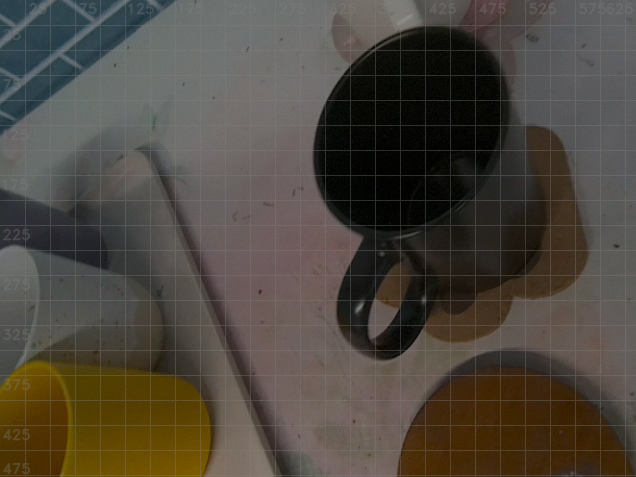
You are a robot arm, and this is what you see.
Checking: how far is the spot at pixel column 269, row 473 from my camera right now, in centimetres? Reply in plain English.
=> Its depth is about 29.1 centimetres.
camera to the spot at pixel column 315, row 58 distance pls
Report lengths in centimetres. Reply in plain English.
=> It's 37.5 centimetres away.
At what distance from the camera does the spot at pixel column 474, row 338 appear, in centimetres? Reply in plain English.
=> The camera is 24.4 centimetres from the spot at pixel column 474, row 338.
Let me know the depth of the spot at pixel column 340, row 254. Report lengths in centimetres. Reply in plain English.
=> The camera is 31.1 centimetres from the spot at pixel column 340, row 254.
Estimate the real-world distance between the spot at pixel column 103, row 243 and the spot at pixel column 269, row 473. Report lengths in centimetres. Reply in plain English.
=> Roughly 25.2 centimetres in a straight line.
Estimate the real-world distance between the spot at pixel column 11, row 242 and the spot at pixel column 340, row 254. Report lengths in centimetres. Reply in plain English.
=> The distance is about 23.9 centimetres.
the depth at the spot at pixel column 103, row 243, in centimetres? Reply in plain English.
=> It's roughly 44.3 centimetres from the lens.
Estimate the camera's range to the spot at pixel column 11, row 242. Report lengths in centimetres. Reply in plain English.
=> Its depth is about 37.0 centimetres.
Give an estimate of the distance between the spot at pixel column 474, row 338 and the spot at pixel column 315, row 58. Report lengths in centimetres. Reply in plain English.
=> ~23.5 centimetres
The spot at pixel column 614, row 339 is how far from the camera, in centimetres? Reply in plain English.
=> About 21.0 centimetres from the camera.
